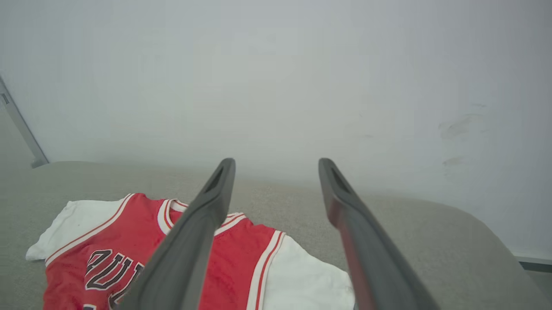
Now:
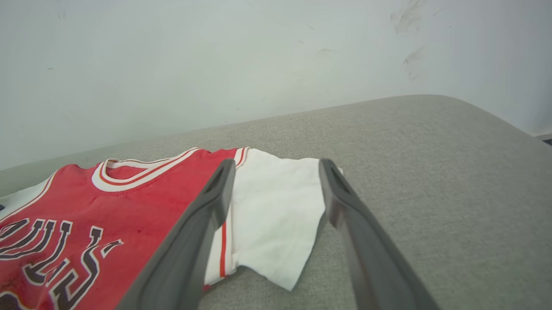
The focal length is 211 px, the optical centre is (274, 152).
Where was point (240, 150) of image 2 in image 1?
[278, 233]
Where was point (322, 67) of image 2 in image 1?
[364, 149]
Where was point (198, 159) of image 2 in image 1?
[242, 230]
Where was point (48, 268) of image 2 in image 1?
[121, 299]
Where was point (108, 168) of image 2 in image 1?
[171, 208]
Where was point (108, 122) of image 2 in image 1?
[168, 142]
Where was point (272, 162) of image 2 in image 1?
[301, 257]
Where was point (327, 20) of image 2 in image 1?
[379, 114]
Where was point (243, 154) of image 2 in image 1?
[278, 240]
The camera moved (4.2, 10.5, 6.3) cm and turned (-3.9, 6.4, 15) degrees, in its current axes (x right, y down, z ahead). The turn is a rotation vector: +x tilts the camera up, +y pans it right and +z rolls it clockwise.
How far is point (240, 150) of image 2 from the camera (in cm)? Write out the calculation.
In image 1: (278, 233)
Lens distortion: small
Without the rotation = (278, 233) rotated by (3.9, -6.4, -15) degrees = (273, 216)
Shift in y = 216 - 150 = 66 px
Pixels from centre = 216 - 152 = 64 px
Depth = (focal length · move down - pixels from centre · move ahead) / shift = (211 · 10.5 - 64 · 6.3) / 66 = (2215.5 - 403.2) / 66 = 1812.3 / 66 = 27.5 cm
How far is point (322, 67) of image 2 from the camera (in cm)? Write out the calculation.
In image 1: (364, 149)
Lens distortion: small
Without the rotation = (364, 149) rotated by (3.9, -6.4, -15) degrees = (333, 116)
Shift in y = 116 - 67 = 49 px
Pixels from centre = 116 - 152 = -36 px
Depth = (focal length · move down - pixels from centre · move ahead) / shift = (211 · 10.5 - (-36) · 6.3) / 49 = (2215.5 - (-226.8)) / 49 = 2442.3 / 49 = 49.8 cm
